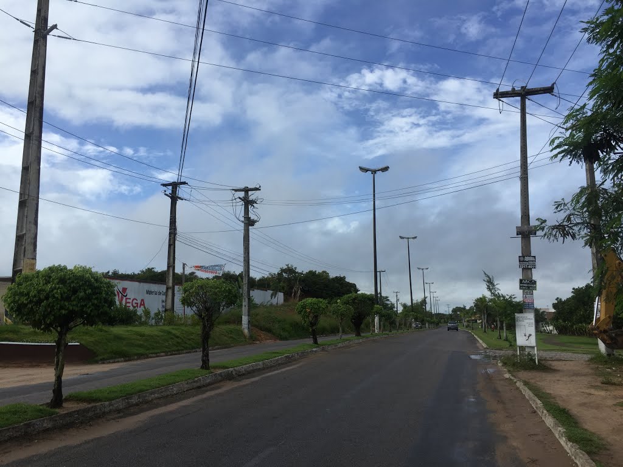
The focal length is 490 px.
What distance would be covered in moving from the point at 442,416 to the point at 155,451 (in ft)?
16.4

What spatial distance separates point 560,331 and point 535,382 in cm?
4838

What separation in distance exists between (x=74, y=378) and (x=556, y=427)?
43.3ft

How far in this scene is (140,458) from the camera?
612cm

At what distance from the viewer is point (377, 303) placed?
4197cm

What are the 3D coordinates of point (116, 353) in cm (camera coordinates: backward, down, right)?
(-2123, 525, -853)

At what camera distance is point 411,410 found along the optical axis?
9.16 m

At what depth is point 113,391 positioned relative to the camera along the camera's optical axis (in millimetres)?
9883

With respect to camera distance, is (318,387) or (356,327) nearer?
(318,387)

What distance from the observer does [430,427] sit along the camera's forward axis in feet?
25.6

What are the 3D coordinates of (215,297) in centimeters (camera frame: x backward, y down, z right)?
(-1409, 186, -280)

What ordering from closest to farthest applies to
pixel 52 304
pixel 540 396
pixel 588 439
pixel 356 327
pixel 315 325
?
1. pixel 588 439
2. pixel 52 304
3. pixel 540 396
4. pixel 315 325
5. pixel 356 327

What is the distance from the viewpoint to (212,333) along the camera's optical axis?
102ft

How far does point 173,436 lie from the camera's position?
7125 mm

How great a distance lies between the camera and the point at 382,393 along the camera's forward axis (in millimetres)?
11117

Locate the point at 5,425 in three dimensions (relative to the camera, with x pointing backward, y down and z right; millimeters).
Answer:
(-7035, 2780, -4428)

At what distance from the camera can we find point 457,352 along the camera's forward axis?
24188 millimetres

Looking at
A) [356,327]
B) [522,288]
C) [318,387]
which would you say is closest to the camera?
[318,387]

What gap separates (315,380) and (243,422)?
17.6ft

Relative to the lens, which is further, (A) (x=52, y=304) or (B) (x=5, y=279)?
(B) (x=5, y=279)

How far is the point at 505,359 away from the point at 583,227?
24.4 feet

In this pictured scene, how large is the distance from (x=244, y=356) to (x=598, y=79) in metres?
17.5

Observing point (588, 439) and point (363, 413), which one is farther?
point (363, 413)
